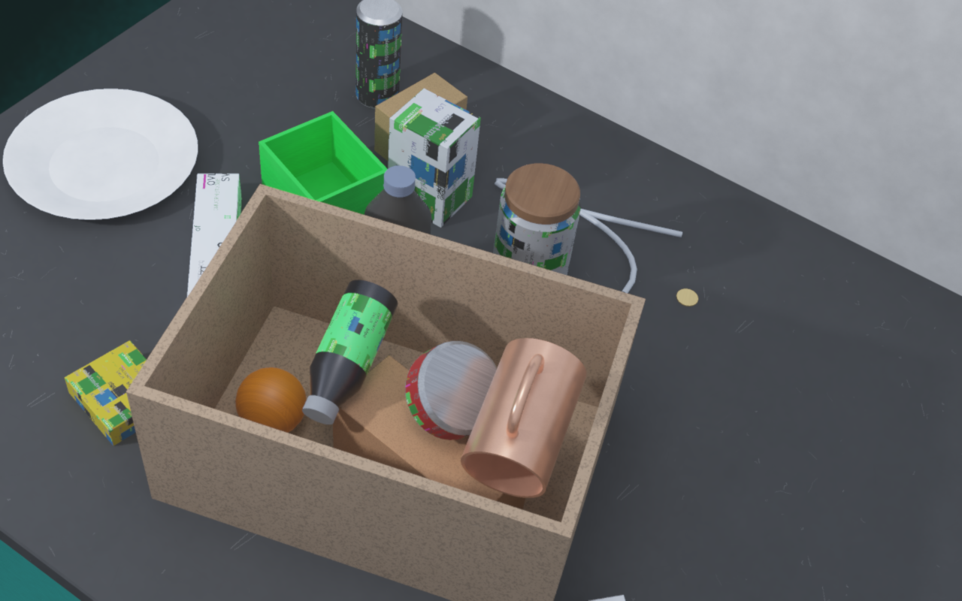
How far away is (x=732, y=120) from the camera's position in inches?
55.49

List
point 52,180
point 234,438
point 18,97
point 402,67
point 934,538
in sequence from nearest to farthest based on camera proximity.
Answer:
point 234,438, point 934,538, point 52,180, point 402,67, point 18,97

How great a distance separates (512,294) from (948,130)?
494 mm

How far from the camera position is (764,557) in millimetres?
1143

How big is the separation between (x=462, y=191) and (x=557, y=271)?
0.536 feet

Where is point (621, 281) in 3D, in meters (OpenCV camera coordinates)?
(0.155, -0.021, 1.349)

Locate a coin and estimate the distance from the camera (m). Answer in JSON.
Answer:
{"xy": [687, 297], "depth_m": 1.339}

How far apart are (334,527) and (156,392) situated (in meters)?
0.193

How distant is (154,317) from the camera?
4.147ft

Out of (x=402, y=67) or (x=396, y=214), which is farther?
(x=402, y=67)

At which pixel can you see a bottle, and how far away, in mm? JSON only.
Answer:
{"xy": [348, 348], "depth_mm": 1093}

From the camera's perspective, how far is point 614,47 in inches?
56.79

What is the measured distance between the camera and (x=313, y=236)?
3.864 feet

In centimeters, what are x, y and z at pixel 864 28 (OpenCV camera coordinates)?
(38.9, -27.6, 123.8)

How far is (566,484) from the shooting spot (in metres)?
1.173

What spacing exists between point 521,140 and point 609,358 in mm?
405

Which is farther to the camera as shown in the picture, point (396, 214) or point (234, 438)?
point (396, 214)

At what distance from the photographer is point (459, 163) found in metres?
1.332

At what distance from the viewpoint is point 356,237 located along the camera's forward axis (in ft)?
3.800
